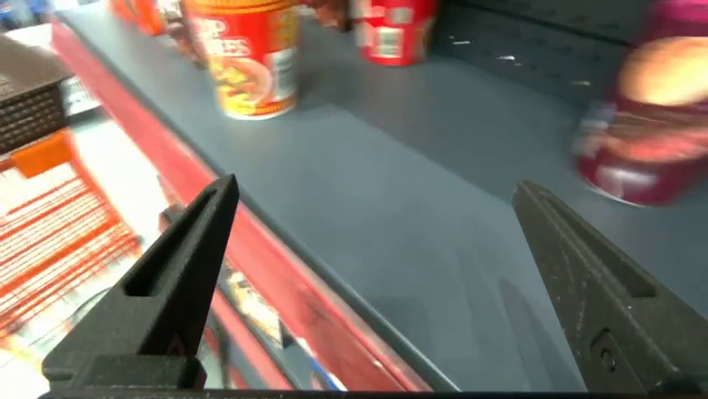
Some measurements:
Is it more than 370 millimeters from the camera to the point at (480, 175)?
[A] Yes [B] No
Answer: B
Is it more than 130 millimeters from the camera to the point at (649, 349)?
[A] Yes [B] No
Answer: B
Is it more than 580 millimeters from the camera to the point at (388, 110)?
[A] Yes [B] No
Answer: B
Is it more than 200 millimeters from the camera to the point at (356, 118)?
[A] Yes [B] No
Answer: A
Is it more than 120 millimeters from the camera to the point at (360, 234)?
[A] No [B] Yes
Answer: B
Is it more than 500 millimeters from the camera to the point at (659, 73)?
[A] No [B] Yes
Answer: A
